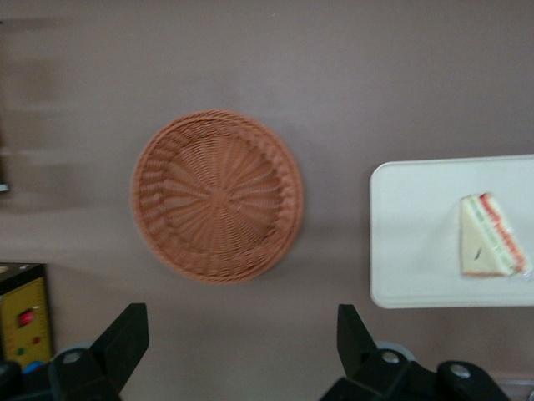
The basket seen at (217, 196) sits 58.3 centimetres from the camera.
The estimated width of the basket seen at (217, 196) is 29.0 centimetres.
